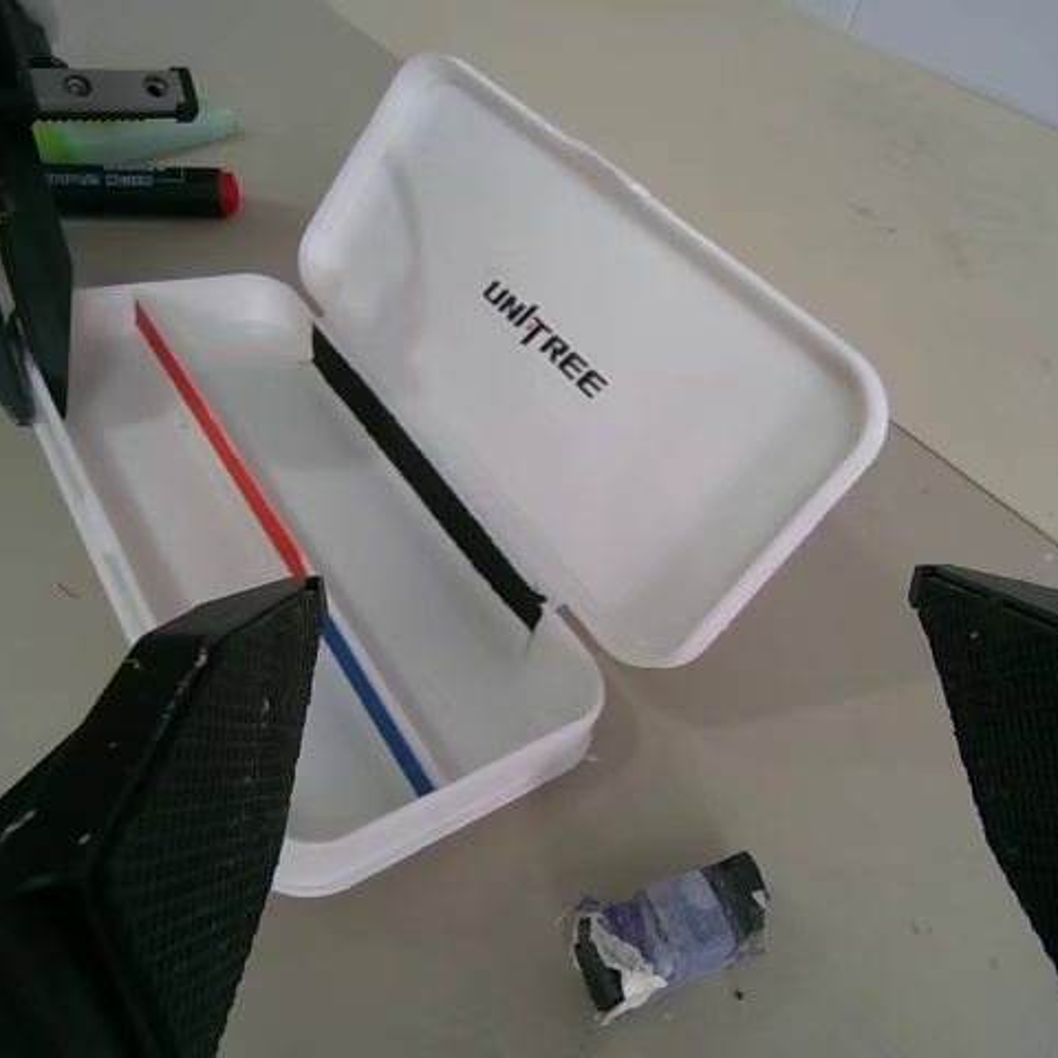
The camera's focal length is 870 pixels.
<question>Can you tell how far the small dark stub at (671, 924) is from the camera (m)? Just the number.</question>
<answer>0.18</answer>
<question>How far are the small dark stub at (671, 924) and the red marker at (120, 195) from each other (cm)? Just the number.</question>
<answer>33</answer>
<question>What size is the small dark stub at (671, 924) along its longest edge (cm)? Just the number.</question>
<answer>4</answer>
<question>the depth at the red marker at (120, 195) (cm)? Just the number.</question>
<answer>34</answer>
